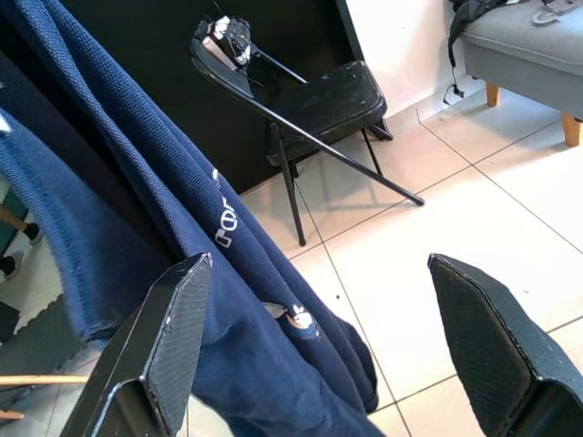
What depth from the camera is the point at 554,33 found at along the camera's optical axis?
0.90 m

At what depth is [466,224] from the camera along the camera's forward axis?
104.8 cm

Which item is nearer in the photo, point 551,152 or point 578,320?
point 578,320

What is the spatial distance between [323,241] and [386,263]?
0.25 meters

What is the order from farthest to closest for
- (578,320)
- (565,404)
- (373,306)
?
(373,306) > (578,320) > (565,404)

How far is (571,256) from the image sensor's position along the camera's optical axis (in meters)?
0.86

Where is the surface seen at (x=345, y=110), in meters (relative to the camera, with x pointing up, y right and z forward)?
(0.278, 0.152, 1.008)

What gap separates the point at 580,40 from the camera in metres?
0.85

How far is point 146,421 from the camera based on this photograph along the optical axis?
7.1cm

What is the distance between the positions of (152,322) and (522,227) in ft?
3.58

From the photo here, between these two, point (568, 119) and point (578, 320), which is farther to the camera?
point (568, 119)

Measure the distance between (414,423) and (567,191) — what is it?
71.4 centimetres

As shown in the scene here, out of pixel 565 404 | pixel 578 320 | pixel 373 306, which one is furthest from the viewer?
pixel 373 306

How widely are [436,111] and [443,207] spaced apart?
1.518 feet

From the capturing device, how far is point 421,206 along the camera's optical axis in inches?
46.05

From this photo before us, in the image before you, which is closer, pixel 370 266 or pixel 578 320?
pixel 578 320

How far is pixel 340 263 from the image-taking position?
1167 millimetres

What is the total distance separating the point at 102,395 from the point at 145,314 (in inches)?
0.76

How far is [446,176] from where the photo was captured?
119.9cm

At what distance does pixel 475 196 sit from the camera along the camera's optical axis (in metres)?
1.10

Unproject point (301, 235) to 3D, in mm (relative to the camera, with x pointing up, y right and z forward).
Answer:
(-80, 41, 1281)

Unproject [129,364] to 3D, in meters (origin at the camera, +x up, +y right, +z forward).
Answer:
(-0.029, -0.030, 0.070)
